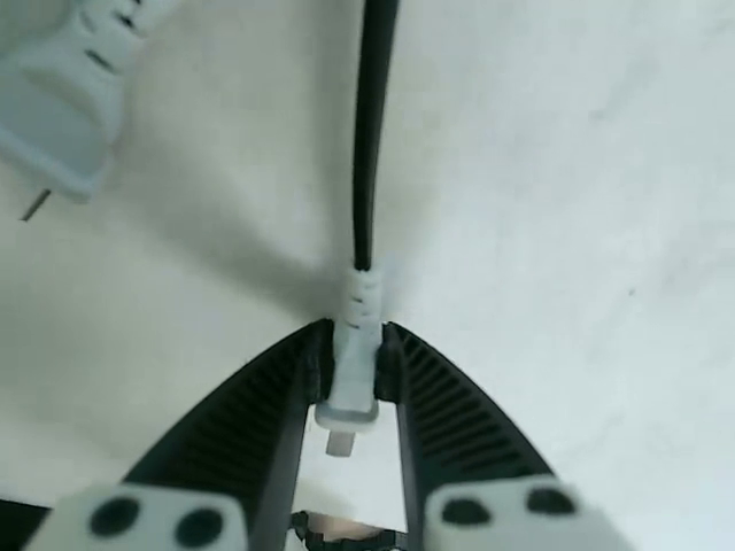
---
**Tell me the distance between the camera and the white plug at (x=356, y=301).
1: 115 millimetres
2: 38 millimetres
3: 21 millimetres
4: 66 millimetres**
1

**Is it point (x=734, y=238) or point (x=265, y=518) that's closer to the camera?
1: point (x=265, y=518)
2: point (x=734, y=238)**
1

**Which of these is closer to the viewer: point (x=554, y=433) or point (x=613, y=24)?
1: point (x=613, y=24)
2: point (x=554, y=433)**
1

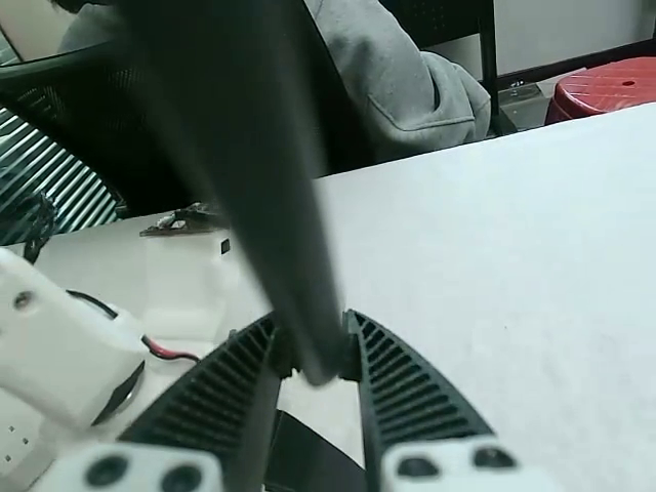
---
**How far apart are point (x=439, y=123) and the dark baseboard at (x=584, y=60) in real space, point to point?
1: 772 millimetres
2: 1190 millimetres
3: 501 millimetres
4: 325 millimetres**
2

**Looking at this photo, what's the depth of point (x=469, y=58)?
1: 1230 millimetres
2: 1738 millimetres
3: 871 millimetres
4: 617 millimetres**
1

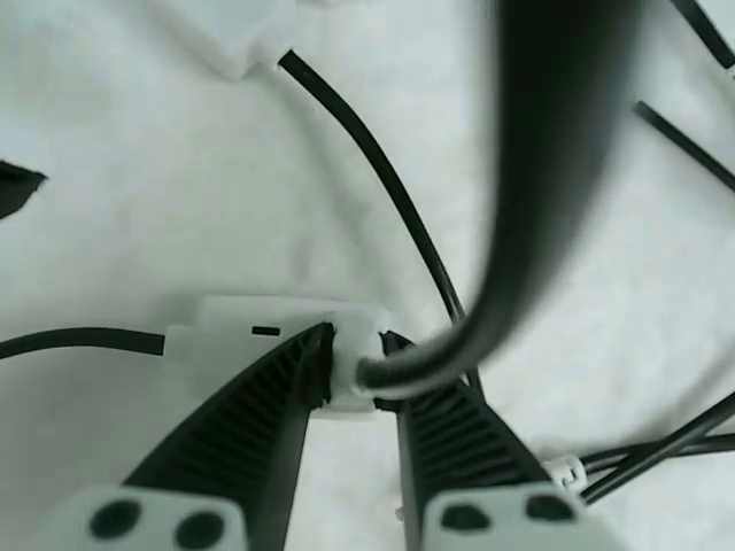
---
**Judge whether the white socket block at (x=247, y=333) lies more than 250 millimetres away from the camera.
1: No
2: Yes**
1

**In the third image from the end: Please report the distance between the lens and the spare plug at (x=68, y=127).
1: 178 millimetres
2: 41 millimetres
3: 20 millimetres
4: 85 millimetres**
4

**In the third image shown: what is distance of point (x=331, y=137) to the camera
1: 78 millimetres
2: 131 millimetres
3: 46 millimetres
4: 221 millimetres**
2

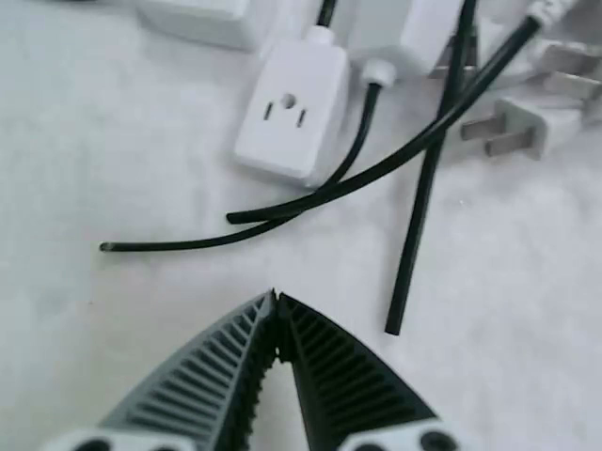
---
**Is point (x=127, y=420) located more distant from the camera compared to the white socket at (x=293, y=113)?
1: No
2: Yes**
1

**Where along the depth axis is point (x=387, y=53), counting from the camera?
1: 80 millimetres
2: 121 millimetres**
2

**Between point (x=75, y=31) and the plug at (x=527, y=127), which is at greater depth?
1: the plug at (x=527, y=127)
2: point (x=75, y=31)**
2

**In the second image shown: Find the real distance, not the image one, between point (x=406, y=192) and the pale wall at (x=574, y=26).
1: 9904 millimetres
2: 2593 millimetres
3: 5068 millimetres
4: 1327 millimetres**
4

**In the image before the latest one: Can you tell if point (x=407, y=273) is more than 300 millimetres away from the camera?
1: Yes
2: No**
2

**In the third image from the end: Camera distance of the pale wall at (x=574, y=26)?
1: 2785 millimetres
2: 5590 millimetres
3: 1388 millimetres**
3

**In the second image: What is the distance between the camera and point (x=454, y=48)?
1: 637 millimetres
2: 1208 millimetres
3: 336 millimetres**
2

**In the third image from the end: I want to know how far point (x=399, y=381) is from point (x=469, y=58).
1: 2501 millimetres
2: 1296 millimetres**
2

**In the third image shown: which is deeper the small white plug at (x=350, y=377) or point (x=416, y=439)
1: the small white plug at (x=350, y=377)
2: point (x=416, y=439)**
1

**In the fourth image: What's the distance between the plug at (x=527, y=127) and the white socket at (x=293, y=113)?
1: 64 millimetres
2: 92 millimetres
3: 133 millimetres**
1

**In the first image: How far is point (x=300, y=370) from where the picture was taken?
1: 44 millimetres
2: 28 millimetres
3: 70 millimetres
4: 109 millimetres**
4

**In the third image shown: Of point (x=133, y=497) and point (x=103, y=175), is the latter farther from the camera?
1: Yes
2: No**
1

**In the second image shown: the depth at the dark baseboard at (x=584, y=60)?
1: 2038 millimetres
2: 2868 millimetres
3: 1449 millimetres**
3

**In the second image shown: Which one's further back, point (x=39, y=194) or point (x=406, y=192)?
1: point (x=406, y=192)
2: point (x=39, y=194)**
2

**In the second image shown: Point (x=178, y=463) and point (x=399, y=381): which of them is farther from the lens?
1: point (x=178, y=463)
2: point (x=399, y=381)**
2

